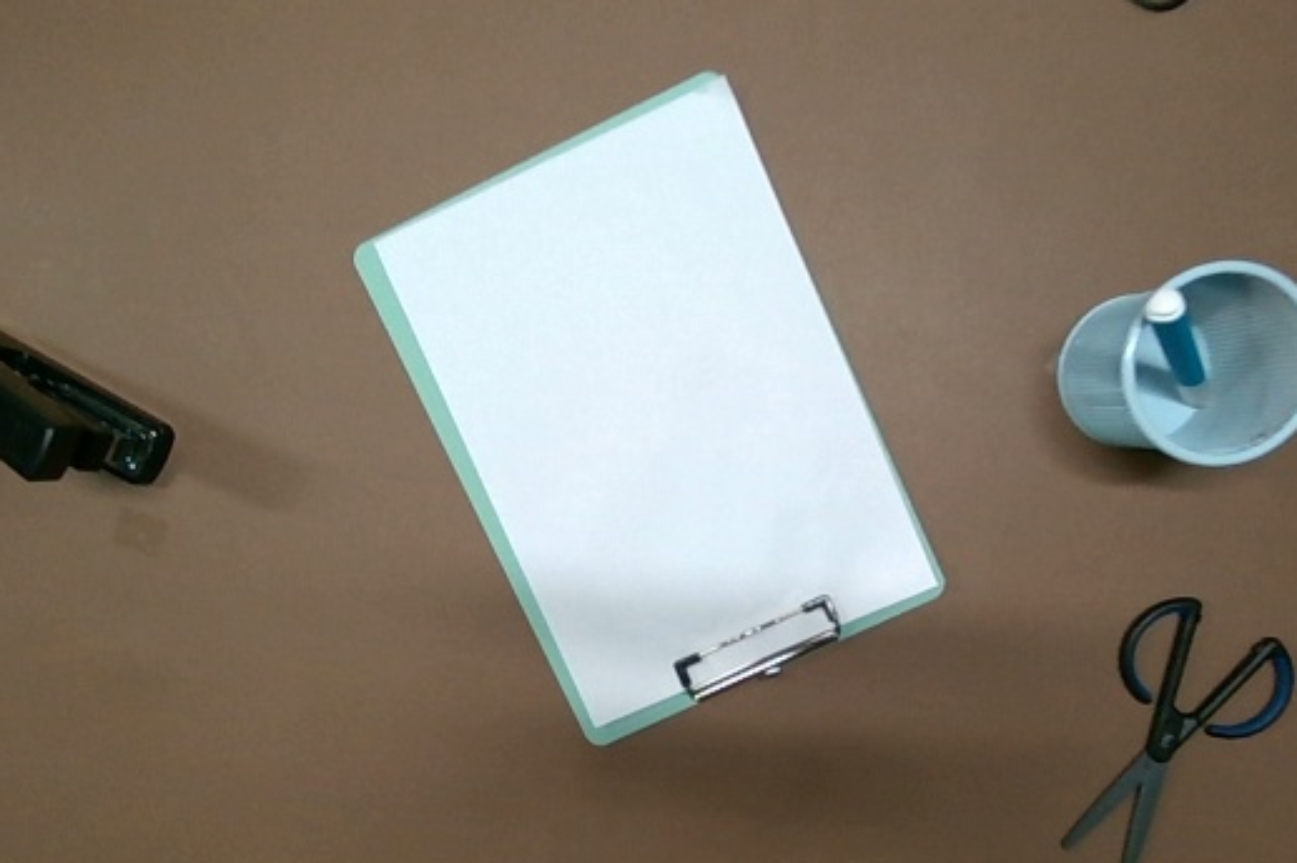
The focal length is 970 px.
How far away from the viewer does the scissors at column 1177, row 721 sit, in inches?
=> The scissors at column 1177, row 721 is at a depth of 21.3 inches.
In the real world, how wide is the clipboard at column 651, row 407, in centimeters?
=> In reality, the clipboard at column 651, row 407 is 22.1 centimeters wide.
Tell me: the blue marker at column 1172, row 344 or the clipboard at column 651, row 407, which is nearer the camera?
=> Looking at the blue marker at column 1172, row 344 and the clipboard at column 651, row 407, the camera sits closer to the blue marker.
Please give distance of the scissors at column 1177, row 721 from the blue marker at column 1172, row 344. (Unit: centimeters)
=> The 3D distance between the scissors at column 1177, row 721 and the blue marker at column 1172, row 344 comes to 21.9 centimeters.
